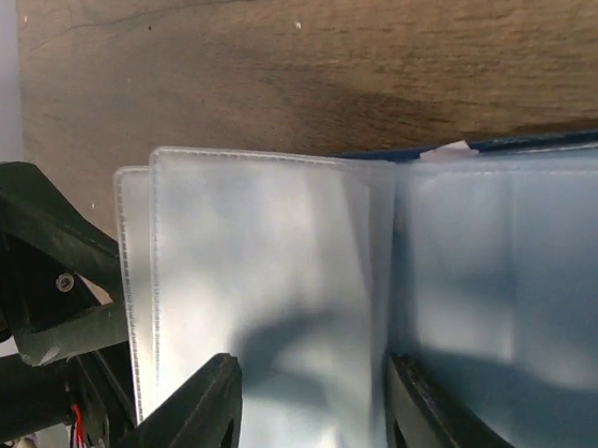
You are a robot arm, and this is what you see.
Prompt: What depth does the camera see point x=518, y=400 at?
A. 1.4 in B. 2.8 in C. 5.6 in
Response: B.

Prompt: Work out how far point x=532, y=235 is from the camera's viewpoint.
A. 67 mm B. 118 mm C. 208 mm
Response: A.

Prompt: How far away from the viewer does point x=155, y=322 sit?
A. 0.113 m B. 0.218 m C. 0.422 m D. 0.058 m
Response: A.

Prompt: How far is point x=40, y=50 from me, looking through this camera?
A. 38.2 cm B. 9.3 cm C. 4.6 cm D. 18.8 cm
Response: A.

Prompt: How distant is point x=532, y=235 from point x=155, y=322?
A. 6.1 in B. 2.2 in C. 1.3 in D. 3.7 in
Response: D.

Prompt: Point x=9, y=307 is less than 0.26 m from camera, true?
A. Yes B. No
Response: A.

